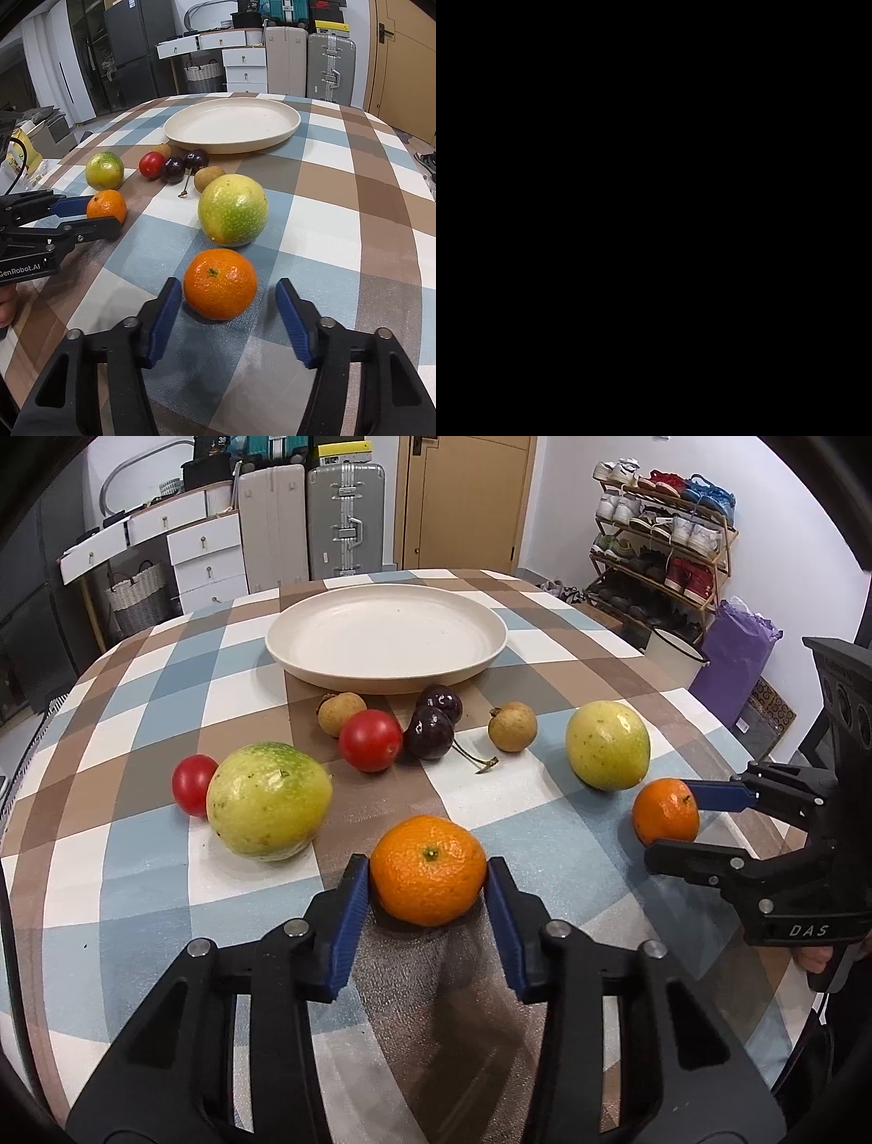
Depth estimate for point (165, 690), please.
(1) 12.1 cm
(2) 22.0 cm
(2) 22.0 cm
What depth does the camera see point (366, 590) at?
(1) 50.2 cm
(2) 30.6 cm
(2) 30.6 cm
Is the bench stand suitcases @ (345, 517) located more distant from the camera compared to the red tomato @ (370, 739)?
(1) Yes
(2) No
(1) Yes
